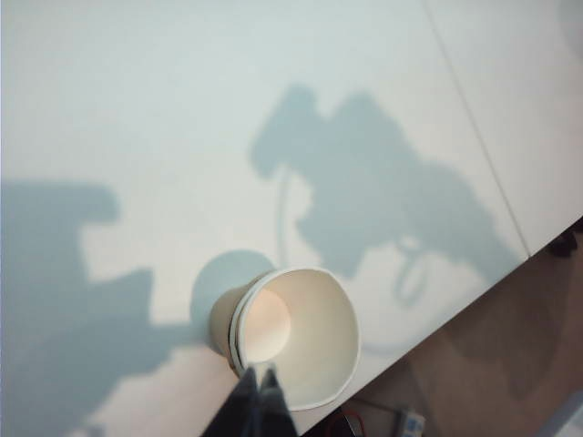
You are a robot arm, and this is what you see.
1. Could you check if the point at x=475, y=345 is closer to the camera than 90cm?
No
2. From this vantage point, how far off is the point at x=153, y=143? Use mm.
Depth: 315mm.
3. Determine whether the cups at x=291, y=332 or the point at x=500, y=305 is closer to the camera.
I'd say the cups at x=291, y=332.
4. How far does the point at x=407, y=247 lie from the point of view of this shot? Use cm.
40.2cm, roughly.
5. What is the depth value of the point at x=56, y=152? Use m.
It's 0.288m away.
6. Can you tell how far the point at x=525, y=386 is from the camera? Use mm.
The camera is 1475mm from the point at x=525, y=386.
